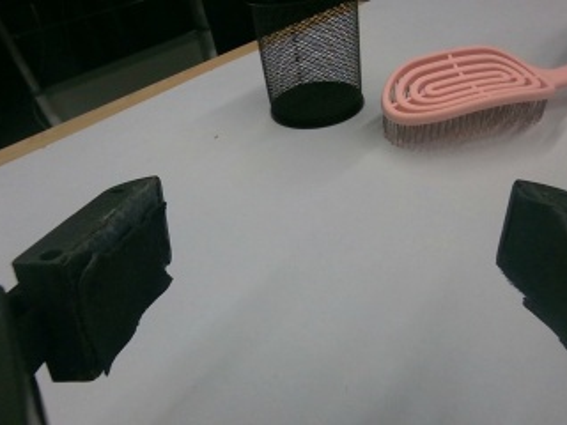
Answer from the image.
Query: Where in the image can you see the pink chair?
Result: not in frame
Query: Give the pixel coordinates of the cup.
Result: (x=312, y=61)
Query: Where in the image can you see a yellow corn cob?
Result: not in view
Query: Find the distance between the brush at pixel (x=463, y=84) and the camera. No need to be exact. Say it as you would aloud.
Result: ten inches
